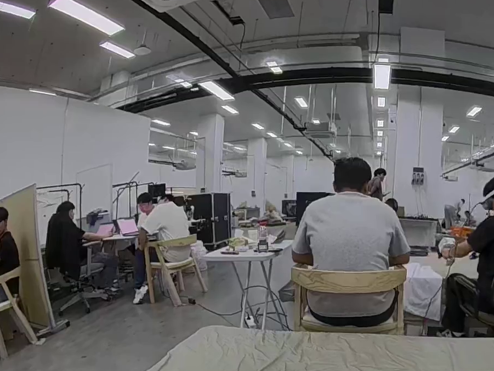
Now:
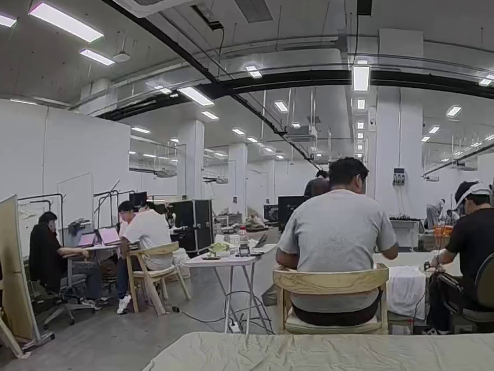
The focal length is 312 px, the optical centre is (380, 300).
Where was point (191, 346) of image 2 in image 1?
[207, 339]
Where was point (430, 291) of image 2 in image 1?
[447, 292]
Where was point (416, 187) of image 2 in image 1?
[435, 187]
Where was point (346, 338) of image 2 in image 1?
[362, 338]
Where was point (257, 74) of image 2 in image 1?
[278, 70]
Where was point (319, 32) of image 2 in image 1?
[341, 29]
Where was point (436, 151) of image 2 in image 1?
[455, 151]
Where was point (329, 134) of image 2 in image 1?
[349, 131]
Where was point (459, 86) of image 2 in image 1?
[479, 87]
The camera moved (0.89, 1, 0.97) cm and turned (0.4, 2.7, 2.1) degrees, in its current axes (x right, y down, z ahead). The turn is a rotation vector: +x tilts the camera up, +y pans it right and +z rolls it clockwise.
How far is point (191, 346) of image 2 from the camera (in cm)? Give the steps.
Match in image 1: (207, 339)
Lens distortion: too large to triangulate
Depth ≈ 105.2 cm
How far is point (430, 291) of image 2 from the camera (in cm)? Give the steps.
Match in image 1: (447, 292)
Lens distortion: small
Without the rotation = (447, 292) rotated by (-0.4, -2.7, -2.1) degrees = (431, 292)
Shift in x = 431 − 430 = 1 px, too small to triangulate
Depth ≈ 220.8 cm
